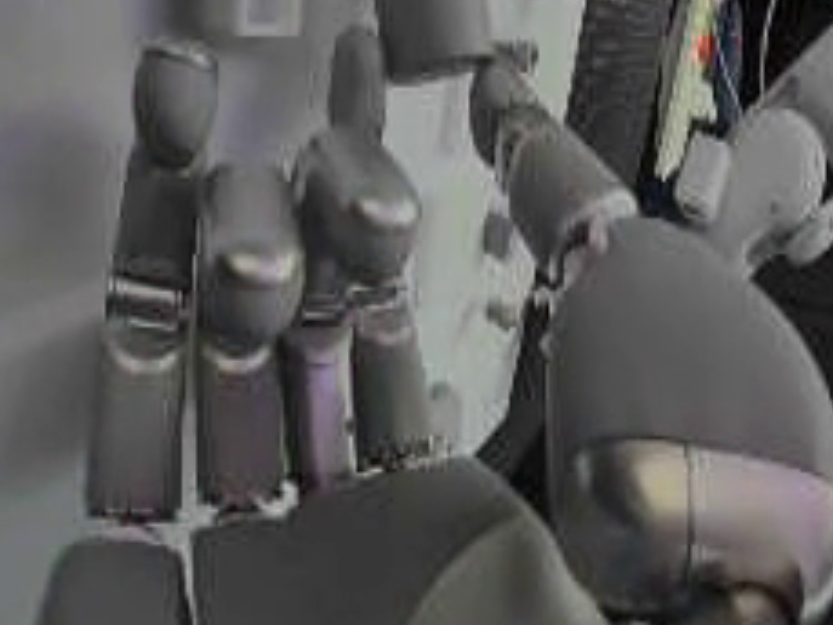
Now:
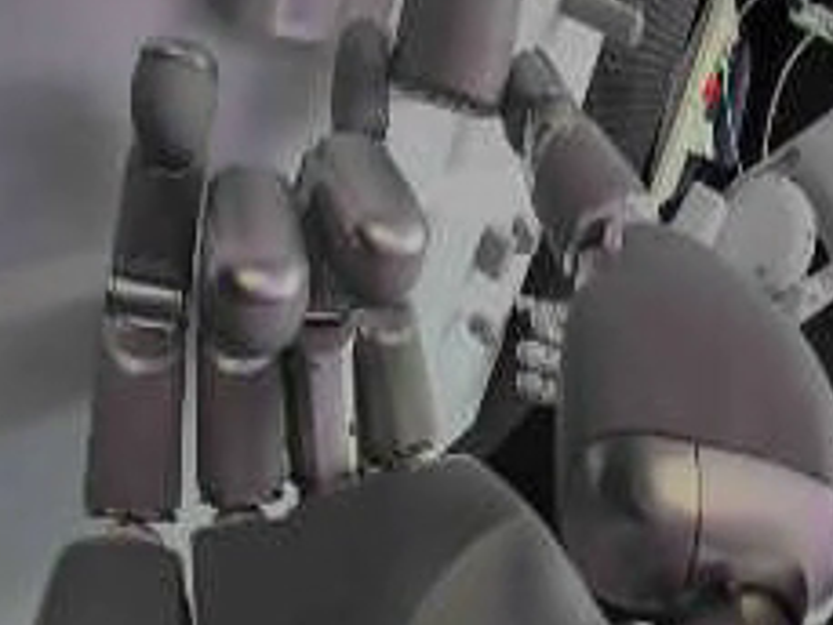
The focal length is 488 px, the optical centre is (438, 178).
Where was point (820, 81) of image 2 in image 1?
[812, 12]
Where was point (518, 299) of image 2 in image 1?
[533, 292]
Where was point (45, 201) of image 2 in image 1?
[34, 233]
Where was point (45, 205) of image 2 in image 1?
[34, 237]
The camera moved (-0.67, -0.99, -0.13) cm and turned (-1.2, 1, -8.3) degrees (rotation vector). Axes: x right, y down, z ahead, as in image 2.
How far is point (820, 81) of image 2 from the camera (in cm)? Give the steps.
In image 1: (812, 12)
Lens distortion: too large to triangulate
Estimated depth ≈ 167.6 cm
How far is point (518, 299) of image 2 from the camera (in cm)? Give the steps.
In image 1: (533, 292)
Lens distortion: too large to triangulate
Estimated depth ≈ 38.8 cm
